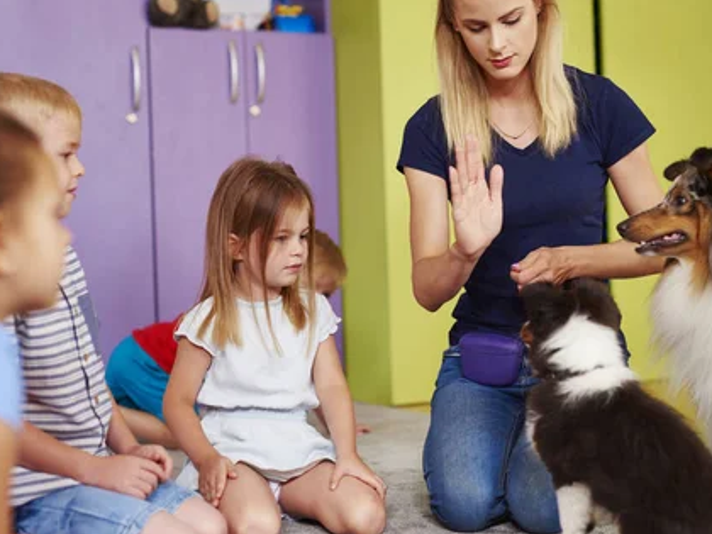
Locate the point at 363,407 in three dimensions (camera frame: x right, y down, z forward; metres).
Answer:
(0.03, 0.54, 4.06)

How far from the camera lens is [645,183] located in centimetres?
249

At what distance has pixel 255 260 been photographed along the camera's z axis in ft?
7.67

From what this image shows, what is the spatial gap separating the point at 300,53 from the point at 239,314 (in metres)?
2.09

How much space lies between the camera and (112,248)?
12.8 feet

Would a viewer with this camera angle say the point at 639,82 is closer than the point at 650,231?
No

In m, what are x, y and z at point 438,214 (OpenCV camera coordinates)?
(0.20, -0.13, 2.54)

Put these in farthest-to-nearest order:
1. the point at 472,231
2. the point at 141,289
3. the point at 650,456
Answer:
the point at 141,289 → the point at 472,231 → the point at 650,456

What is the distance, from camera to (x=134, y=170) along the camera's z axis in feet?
12.9

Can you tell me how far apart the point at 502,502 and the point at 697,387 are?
1.58ft

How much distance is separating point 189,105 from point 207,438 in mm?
2027

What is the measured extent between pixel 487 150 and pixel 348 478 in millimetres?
826

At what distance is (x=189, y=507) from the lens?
203 centimetres

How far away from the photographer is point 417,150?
2552mm

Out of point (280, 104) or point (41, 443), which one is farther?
point (280, 104)

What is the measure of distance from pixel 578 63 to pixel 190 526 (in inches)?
118

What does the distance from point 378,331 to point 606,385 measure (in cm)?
230

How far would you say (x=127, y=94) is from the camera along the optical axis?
12.8ft

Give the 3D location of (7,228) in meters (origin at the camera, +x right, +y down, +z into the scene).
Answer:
(-0.38, -0.04, 1.14)

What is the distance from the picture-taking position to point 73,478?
1.86 m

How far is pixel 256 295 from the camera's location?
2.38m

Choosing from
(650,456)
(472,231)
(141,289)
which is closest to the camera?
(650,456)

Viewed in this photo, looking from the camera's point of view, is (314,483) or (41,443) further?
(314,483)
